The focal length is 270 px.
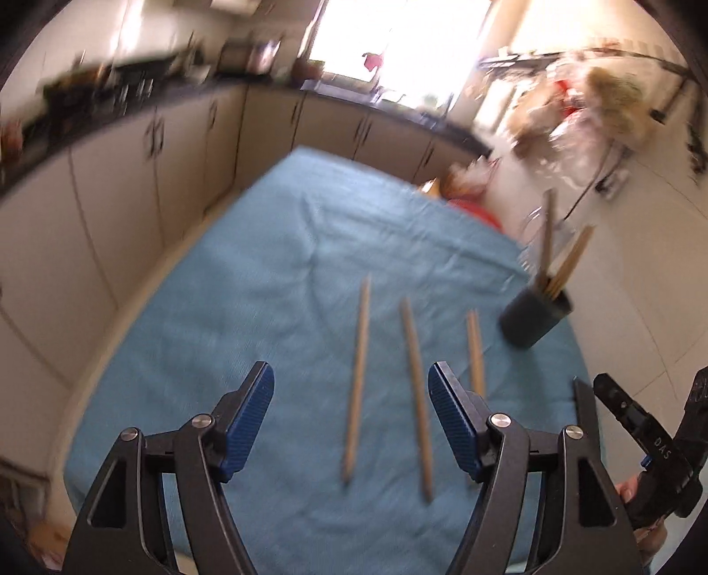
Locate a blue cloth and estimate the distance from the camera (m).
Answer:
[266, 274], 0.295 m

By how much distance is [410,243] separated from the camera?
438 millimetres

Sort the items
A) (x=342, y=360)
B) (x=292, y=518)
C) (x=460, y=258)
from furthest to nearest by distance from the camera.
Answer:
(x=460, y=258) > (x=342, y=360) > (x=292, y=518)

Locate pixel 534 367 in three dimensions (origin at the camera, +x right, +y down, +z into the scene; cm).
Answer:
(28.1, 11.1, 34.0)

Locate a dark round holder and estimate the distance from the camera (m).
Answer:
[533, 316], 0.315 m

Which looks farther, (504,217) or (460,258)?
(504,217)

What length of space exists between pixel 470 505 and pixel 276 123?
1715mm

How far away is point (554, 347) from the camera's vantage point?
0.39 meters

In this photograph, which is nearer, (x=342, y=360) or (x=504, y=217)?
(x=342, y=360)

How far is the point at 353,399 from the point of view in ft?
0.76

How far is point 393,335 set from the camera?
29.7 cm

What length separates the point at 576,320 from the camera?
554 mm

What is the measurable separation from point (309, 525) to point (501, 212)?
4.204 ft

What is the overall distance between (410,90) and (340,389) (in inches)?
80.47

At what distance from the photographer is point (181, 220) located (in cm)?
113.4

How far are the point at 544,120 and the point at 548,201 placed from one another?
2.794 feet

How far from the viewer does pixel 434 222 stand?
527 mm

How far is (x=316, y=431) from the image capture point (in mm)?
201

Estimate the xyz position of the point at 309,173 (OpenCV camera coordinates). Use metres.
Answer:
(-0.084, -0.242, 0.501)
